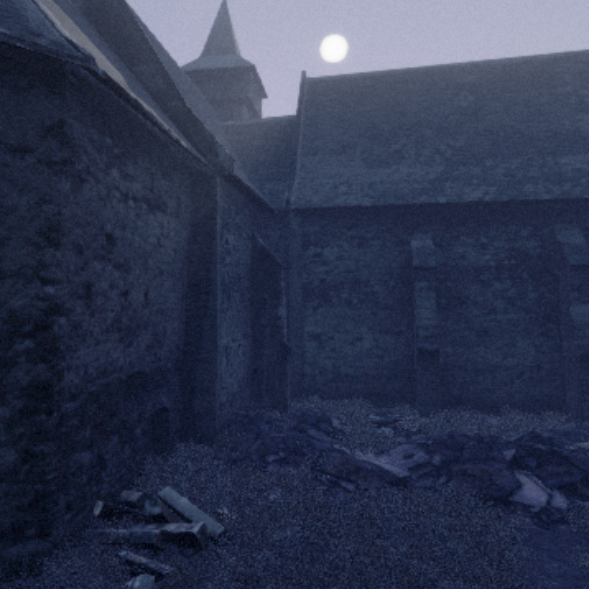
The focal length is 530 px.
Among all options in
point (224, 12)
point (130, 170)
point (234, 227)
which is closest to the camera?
point (130, 170)

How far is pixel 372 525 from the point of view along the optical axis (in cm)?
923

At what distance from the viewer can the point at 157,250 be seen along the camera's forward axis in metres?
10.7

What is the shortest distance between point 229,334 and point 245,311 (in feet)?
6.83

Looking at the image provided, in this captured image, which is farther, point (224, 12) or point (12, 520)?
point (224, 12)

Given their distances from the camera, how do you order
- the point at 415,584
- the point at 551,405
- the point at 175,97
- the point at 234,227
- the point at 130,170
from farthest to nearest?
1. the point at 551,405
2. the point at 234,227
3. the point at 175,97
4. the point at 130,170
5. the point at 415,584

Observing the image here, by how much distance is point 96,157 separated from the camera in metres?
7.97

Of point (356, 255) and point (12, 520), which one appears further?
point (356, 255)

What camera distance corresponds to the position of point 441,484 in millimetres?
11404

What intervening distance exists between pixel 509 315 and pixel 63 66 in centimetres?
1551

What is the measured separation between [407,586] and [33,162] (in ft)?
24.1

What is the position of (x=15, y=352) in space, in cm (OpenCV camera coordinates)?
(-371, 77, 666)

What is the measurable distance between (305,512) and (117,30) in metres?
12.6

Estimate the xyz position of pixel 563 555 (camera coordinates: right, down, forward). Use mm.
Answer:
(3921, 3822, 9118)

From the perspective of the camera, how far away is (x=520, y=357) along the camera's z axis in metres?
18.1

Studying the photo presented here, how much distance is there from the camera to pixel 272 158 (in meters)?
21.2

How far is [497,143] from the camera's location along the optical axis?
63.6 ft

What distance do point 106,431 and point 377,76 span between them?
19.0m

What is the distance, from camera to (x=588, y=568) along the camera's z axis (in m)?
8.39

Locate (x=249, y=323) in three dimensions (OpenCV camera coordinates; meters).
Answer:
(-1.49, 0.83, 16.60)

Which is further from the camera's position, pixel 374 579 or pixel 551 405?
pixel 551 405

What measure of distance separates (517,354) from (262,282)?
8.32m

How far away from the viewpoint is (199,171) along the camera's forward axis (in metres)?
12.9
